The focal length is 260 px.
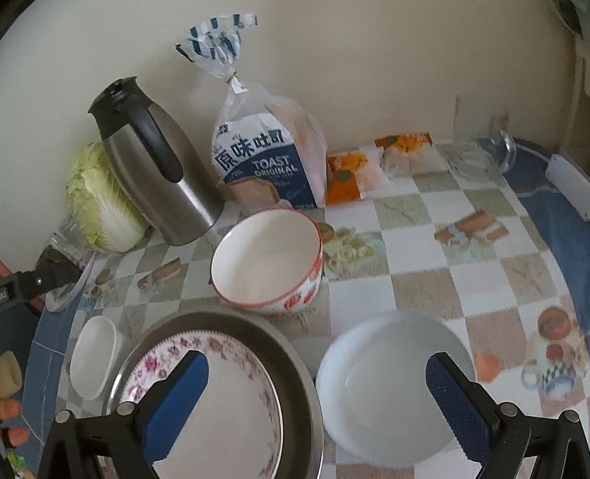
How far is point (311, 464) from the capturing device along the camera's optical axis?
12.0 centimetres

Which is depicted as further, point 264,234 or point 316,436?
point 264,234

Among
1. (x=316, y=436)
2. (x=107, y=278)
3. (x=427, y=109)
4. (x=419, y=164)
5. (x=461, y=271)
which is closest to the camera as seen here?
(x=316, y=436)

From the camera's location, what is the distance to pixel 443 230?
278mm

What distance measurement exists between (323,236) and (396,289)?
11.4 centimetres

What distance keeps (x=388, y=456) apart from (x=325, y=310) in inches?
6.16

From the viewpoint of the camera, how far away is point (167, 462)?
165 millimetres

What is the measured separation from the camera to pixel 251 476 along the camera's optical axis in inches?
5.33

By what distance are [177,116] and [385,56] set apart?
36.0 cm

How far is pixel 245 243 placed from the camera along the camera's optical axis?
11.41 inches

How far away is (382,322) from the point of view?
0.603 ft

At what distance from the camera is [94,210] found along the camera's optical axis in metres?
0.341

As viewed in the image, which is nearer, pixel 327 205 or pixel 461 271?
pixel 461 271

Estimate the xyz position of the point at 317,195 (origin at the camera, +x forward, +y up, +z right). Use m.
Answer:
(0.344, 0.058, 0.029)

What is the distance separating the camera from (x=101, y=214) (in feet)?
1.159

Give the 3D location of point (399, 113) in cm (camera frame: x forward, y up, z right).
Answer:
(38.9, 22.3, 17.3)

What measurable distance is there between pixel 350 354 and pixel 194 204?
31.1 cm
